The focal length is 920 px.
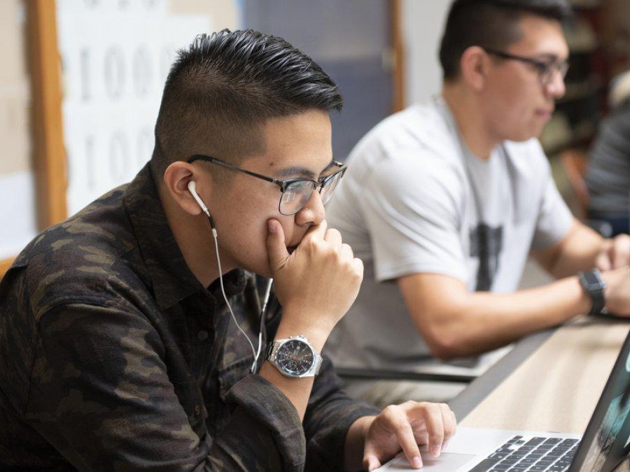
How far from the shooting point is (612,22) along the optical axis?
8.05 m

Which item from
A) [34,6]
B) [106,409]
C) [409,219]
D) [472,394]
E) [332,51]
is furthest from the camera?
[332,51]

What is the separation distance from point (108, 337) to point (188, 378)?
0.17 m

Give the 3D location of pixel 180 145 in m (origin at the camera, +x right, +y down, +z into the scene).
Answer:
(-0.17, -0.11, 1.17)

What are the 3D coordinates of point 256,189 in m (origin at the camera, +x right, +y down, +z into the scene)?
(-0.07, -0.06, 1.13)

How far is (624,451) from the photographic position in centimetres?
102

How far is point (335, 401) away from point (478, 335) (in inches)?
18.6

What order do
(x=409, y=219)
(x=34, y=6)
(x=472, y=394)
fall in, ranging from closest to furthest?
(x=472, y=394) → (x=409, y=219) → (x=34, y=6)

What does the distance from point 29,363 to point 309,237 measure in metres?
0.38

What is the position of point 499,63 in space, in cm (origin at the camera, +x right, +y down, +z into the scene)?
(42, -39, 207)

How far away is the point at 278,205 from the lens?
1.15 metres

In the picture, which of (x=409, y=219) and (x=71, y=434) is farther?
(x=409, y=219)

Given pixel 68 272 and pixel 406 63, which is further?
pixel 406 63

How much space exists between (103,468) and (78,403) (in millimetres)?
77

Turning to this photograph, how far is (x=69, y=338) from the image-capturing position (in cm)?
101

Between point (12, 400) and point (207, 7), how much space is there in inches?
81.0

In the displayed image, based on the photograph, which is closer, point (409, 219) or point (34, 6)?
point (409, 219)

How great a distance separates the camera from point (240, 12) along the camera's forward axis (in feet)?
10.3

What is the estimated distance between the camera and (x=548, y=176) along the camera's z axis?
232 centimetres

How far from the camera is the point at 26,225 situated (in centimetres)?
229

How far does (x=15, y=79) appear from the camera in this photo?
221 centimetres

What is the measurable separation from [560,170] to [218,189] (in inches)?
214

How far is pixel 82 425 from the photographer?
1.01m
